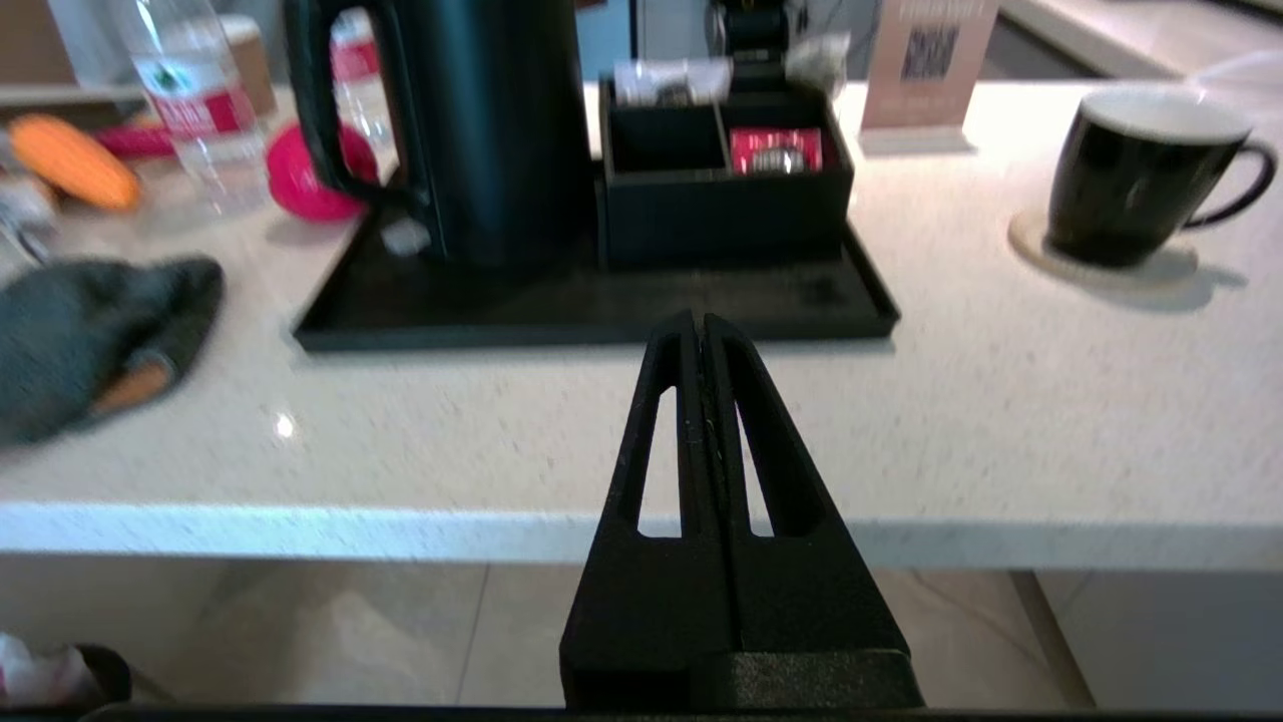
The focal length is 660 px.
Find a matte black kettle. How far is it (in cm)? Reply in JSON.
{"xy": [501, 131], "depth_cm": 39.5}
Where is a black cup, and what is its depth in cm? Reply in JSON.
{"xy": [1123, 170], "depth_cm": 39.6}
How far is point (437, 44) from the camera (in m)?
0.36
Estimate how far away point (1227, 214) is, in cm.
42.1
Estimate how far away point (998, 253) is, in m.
0.44
